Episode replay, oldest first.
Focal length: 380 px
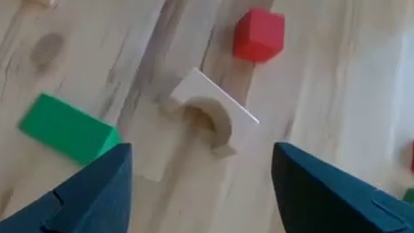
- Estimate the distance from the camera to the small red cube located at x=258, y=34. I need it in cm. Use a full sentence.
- The estimated depth of the small red cube located at x=258, y=34 from the camera is 28.7 centimeters.
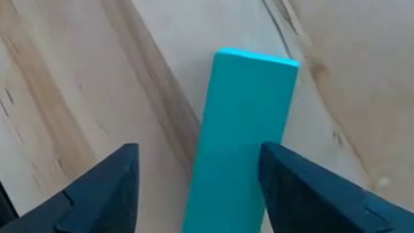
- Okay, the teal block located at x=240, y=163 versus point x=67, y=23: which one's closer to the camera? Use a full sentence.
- Out of the teal block located at x=240, y=163 and point x=67, y=23, closest to the camera is the teal block located at x=240, y=163.
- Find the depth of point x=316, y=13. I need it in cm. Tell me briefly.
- The z-distance from the camera to point x=316, y=13 is 11.5 centimeters.
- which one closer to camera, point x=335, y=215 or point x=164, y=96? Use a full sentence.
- Of point x=335, y=215 and point x=164, y=96, the shallower in depth is point x=335, y=215.
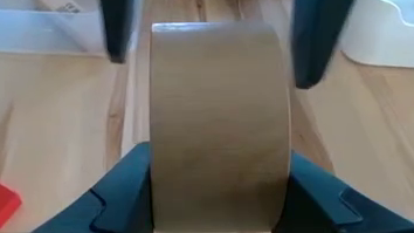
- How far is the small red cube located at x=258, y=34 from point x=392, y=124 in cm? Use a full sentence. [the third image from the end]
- The Euclidean distance from the small red cube located at x=258, y=34 to point x=392, y=124 measures 15.4 centimeters.
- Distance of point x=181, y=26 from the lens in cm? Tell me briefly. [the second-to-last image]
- Point x=181, y=26 is at a depth of 12.5 centimeters.
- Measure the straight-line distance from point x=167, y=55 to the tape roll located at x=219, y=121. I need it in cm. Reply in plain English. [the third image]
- Straight-line distance, point x=167, y=55 to the tape roll located at x=219, y=121: 1.9 centimeters.
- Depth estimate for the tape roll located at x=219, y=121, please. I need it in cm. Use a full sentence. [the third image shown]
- The image puts the tape roll located at x=219, y=121 at a depth of 8.3 centimeters.
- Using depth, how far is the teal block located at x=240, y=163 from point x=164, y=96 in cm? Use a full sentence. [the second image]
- The Euclidean distance from the teal block located at x=240, y=163 to point x=164, y=96 measures 3.7 centimeters.
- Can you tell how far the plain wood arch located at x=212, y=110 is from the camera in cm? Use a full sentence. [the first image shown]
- The plain wood arch located at x=212, y=110 sits 27.7 centimeters from the camera.
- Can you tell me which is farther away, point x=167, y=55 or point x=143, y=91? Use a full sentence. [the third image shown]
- Of the pair point x=167, y=55 and point x=143, y=91, the one farther out is point x=143, y=91.
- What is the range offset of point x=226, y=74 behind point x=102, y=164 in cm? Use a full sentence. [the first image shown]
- Taking point x=102, y=164 as the reference, point x=226, y=74 is farther away by 21.7 centimeters.
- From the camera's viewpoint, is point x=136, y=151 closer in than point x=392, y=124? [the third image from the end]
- Yes.
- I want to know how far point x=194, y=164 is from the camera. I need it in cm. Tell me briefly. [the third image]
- The camera sees point x=194, y=164 at a depth of 8.3 centimeters.
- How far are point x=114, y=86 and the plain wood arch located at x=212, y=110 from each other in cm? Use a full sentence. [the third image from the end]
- Point x=114, y=86 and the plain wood arch located at x=212, y=110 sit about 7.3 centimeters from each other.
